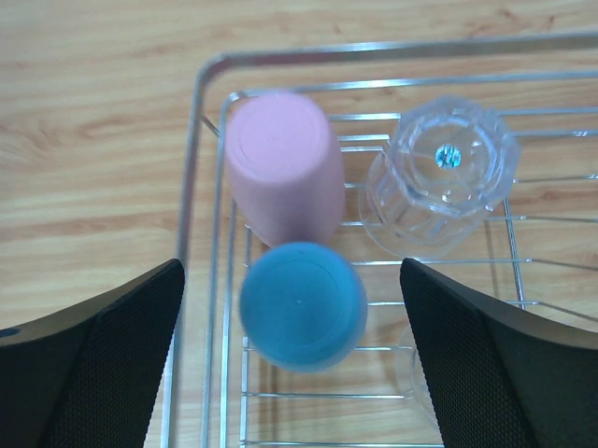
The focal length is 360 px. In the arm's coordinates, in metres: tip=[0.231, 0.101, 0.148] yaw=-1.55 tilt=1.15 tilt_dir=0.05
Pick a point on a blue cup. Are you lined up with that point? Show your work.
Blue cup: pixel (304, 301)
Going straight down, the gripper lands at: (293, 274)
Offset right in the image ≈ 0.005 m
Offset up in the image ≈ -0.011 m
Image right, in the arm's axes = (cos(yaw), sin(yaw)) = (cos(-1.55), sin(-1.55)) = (0.021, -1.000)
Image up, in the arm's axes = (-sin(yaw), cos(yaw)) = (1.000, 0.021)
Move = offset right * image right + offset up * image up = 0.005 * (0.021, -1.000) + (-0.011) * (1.000, 0.021) = (-0.011, -0.005) m
Target = tip + move = (0.231, 0.101) + (-0.011, -0.005) = (0.220, 0.096) m
Length of the move = sqrt((-0.011)^2 + (-0.005)^2) = 0.012 m
Lined up (within 0.02 m)? 0.012 < 0.02, so yes
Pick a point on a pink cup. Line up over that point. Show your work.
Pink cup: pixel (283, 161)
Going straight down, the gripper lands at: (293, 274)
Offset right in the image ≈ -0.004 m
Offset up in the image ≈ 0.053 m
Image right, in the arm's axes = (cos(yaw), sin(yaw)) = (cos(-1.55), sin(-1.55)) = (0.021, -1.000)
Image up, in the arm's axes = (-sin(yaw), cos(yaw)) = (1.000, 0.021)
Move = offset right * image right + offset up * image up = -0.004 * (0.021, -1.000) + 0.053 * (1.000, 0.021) = (0.053, 0.005) m
Target = tip + move = (0.231, 0.101) + (0.053, 0.005) = (0.284, 0.106) m
Length of the move = sqrt(0.053^2 + 0.005^2) = 0.053 m
Already lined up (within 0.02 m)? 0.053 >= 0.02, so no
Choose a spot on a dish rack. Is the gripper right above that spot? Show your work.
Dish rack: pixel (536, 242)
Going straight down, the gripper lands at: (293, 274)
Offset right in the image ≈ 0.184 m
Offset up in the image ≈ 0.041 m
Image right, in the arm's axes = (cos(yaw), sin(yaw)) = (cos(-1.55), sin(-1.55)) = (0.021, -1.000)
Image up, in the arm's axes = (-sin(yaw), cos(yaw)) = (1.000, 0.021)
Move = offset right * image right + offset up * image up = 0.184 * (0.021, -1.000) + 0.041 * (1.000, 0.021) = (0.045, -0.183) m
Target = tip + move = (0.231, 0.101) + (0.045, -0.183) = (0.276, -0.082) m
Length of the move = sqrt(0.045^2 + (-0.183)^2) = 0.188 m
Lined up (within 0.02 m)? 0.188 >= 0.02, so no
